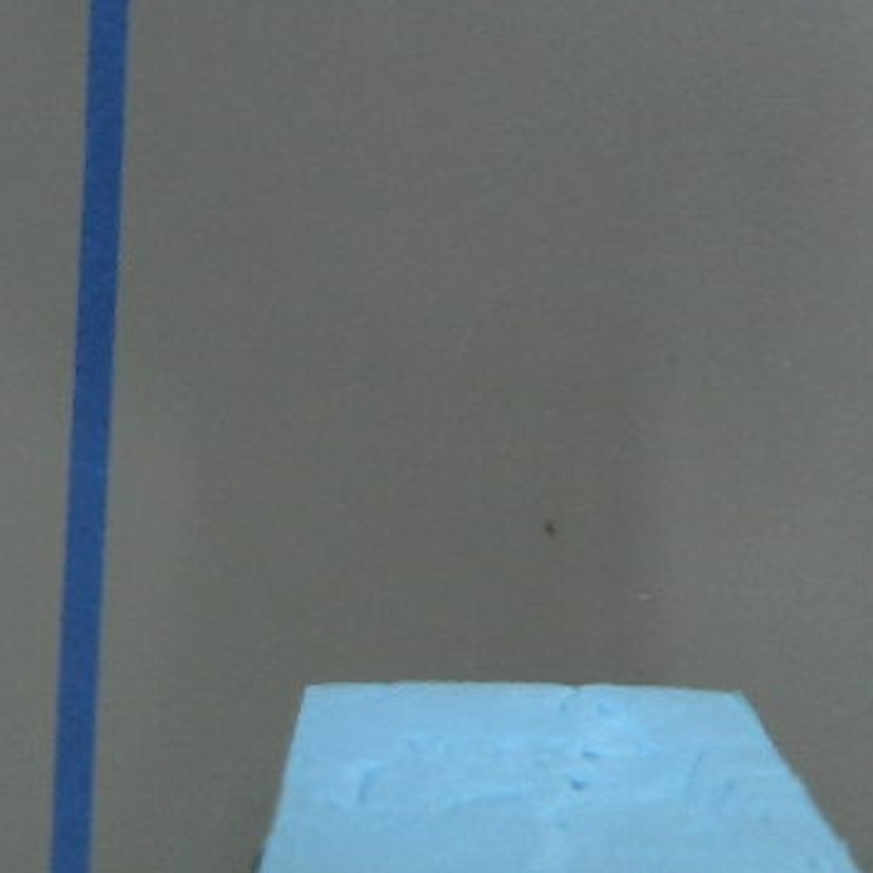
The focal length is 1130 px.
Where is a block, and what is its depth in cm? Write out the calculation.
Location: (539, 800)
Opposite edges: (284, 778), (795, 778)
Apparent size = 795 - 284 = 511 px
Physical size ~ 6.4 cm
Distance from the camera = focal length * physical size / apparent size = 1130 * 6.4 / 511 = 14.2 cm
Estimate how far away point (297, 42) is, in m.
0.274
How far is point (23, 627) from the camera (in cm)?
27.8
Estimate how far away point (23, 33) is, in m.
0.283
